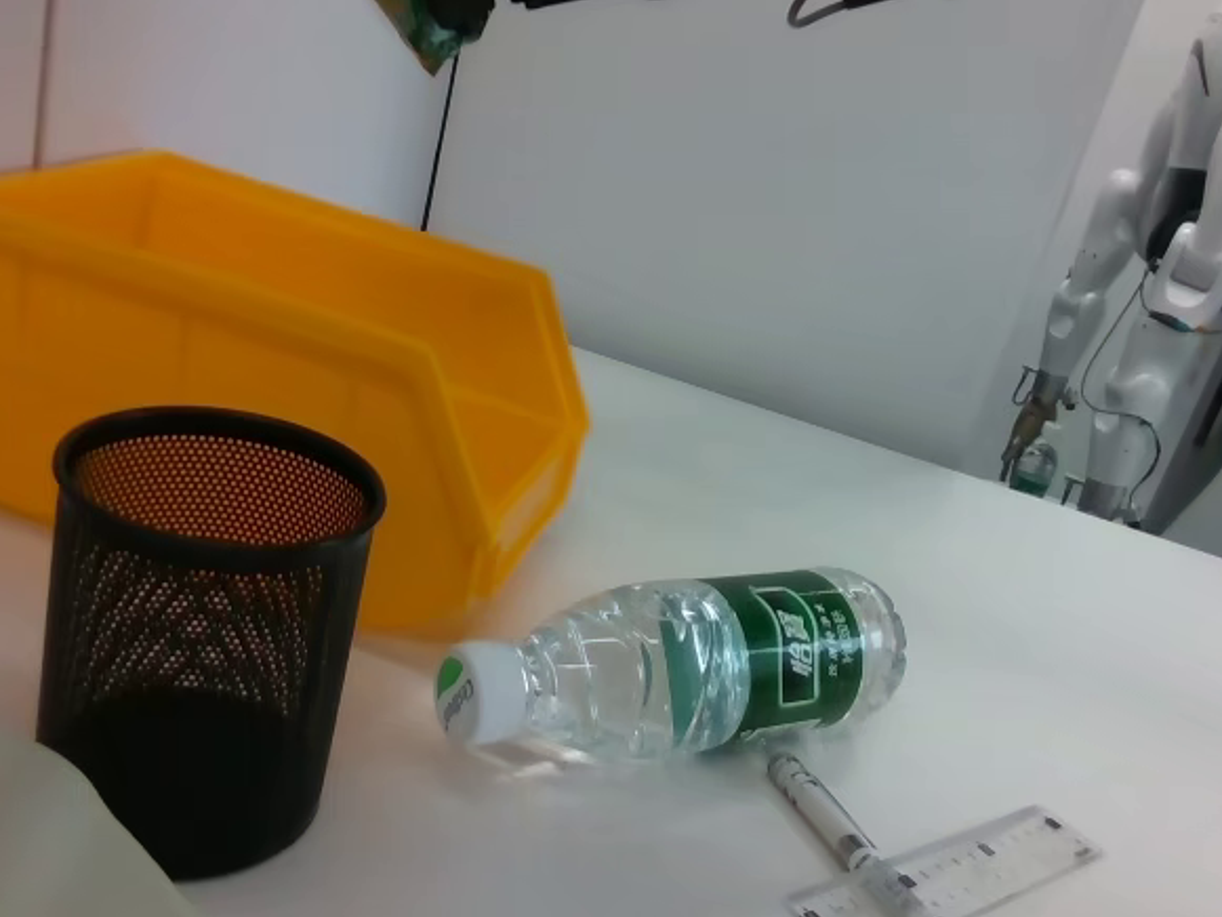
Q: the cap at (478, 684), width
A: Approximately 1.1 inches.
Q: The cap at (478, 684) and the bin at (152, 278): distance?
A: About 6.9 inches apart.
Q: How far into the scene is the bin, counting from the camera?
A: That's 16.9 inches.
